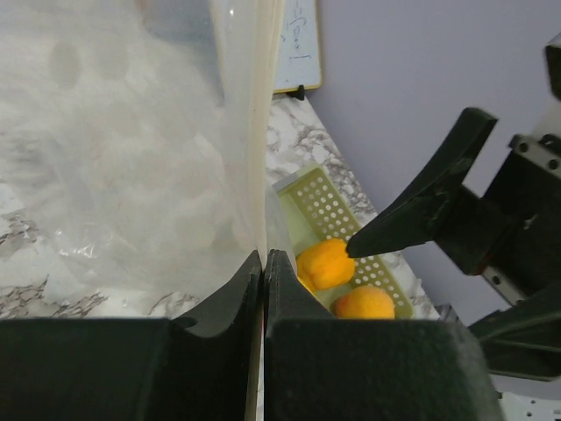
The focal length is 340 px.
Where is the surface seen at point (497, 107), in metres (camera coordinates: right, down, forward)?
(0.375, -0.189, 0.596)

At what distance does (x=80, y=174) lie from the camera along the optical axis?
384 millimetres

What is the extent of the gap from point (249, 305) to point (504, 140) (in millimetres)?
673

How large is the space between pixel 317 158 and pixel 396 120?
18.2 cm

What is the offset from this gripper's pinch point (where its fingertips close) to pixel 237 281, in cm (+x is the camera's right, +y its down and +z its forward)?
(-0.7, 0.2, -4.5)

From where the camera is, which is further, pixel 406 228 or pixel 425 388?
pixel 406 228

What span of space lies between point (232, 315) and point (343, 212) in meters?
0.481

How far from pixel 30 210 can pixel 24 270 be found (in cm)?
6.2

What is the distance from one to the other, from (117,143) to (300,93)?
39.7cm

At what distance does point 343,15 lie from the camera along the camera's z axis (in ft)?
2.281

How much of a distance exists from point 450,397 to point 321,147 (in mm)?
707

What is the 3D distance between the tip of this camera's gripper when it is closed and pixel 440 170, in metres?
0.135

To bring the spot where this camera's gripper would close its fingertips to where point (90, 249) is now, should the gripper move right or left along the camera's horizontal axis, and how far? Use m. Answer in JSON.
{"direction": "left", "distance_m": 0.196}

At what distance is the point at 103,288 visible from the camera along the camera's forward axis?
353 millimetres

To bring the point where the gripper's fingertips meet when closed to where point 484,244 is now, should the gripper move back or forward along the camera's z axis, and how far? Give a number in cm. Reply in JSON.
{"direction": "forward", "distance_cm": 7.0}

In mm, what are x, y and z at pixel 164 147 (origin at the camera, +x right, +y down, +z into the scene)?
(-159, -90, 458)

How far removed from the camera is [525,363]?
17.7 centimetres

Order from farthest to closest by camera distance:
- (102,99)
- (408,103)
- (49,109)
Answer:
(408,103)
(102,99)
(49,109)

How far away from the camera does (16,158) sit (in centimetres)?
34.9

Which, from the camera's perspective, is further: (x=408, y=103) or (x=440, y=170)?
(x=408, y=103)

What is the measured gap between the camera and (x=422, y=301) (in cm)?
72.8

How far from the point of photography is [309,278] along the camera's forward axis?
1.614 ft

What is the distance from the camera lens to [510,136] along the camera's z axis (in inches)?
23.58

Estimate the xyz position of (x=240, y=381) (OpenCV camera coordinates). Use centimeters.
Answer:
(-0.8, 2.9, 6.0)

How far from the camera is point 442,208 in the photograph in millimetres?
236

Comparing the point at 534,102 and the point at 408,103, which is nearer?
the point at 534,102

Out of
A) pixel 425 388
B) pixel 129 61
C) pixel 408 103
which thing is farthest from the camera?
pixel 408 103
